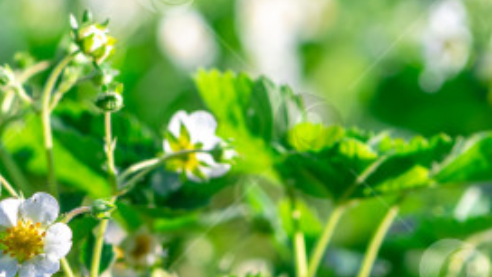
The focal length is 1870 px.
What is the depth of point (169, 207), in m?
0.528
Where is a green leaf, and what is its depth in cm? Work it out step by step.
Position in the image: (359, 162)
Edges: (279, 162), (440, 162)
Apparent span = 440 - 279 = 161 px
Actual span ≈ 4.4 cm
Distance from the camera = focal length × actual span / apparent span = 1870 × 4.4 / 161 = 51.1 cm
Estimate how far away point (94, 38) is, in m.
0.484
